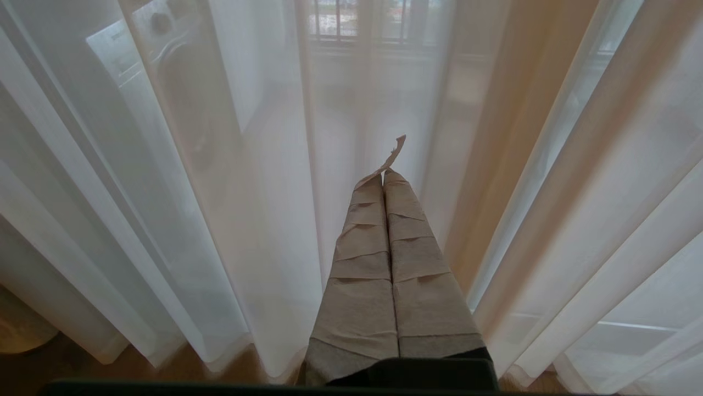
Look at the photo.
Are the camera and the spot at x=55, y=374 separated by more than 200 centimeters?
No.
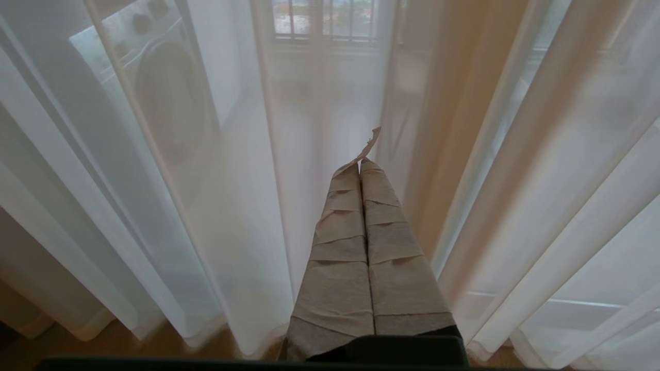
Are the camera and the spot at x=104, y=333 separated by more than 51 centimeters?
Yes.
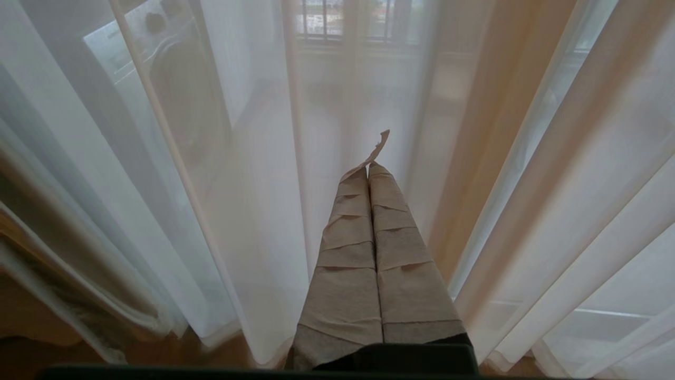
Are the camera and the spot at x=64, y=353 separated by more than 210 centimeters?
No.
